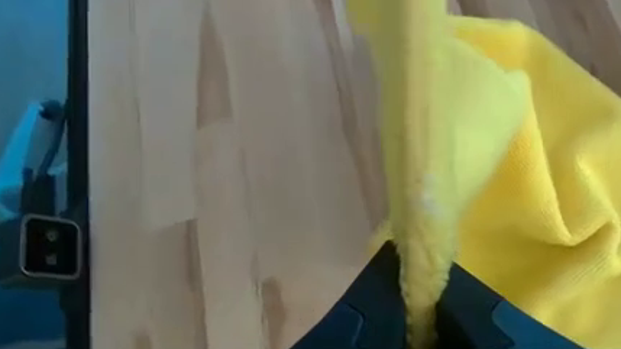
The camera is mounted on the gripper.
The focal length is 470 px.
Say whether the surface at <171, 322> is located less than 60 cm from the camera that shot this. Yes.
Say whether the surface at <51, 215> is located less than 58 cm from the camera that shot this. Yes.
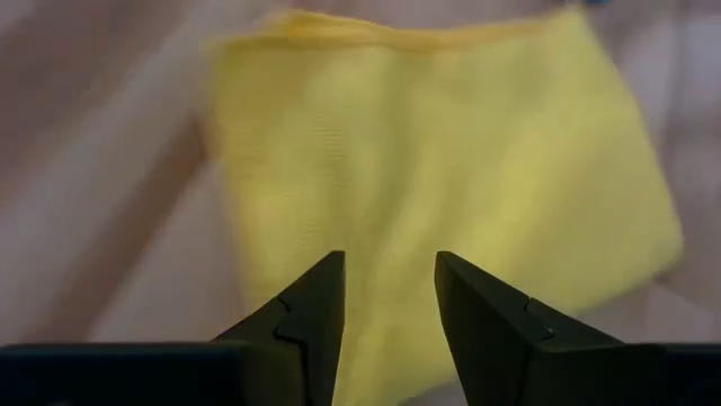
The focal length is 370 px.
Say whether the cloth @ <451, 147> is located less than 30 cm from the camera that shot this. Yes.
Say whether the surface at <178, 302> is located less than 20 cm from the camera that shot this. Yes.
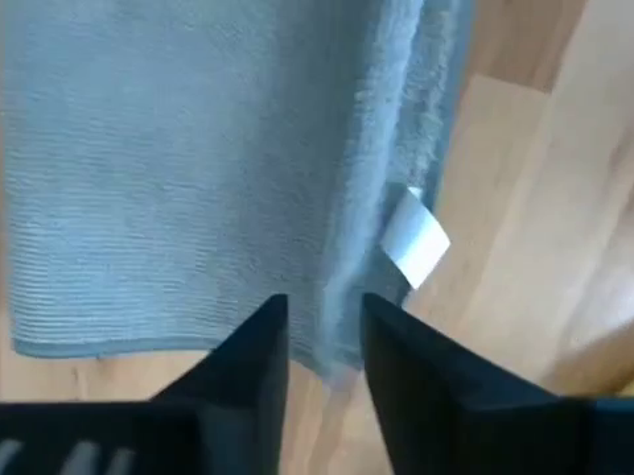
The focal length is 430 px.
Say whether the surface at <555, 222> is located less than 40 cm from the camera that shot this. Yes.
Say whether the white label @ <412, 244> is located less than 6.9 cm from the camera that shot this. No.
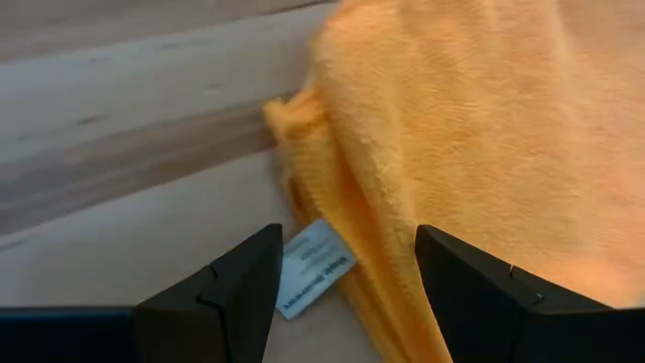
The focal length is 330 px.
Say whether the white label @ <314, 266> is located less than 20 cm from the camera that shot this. Yes.
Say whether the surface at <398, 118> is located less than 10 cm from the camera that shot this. No.
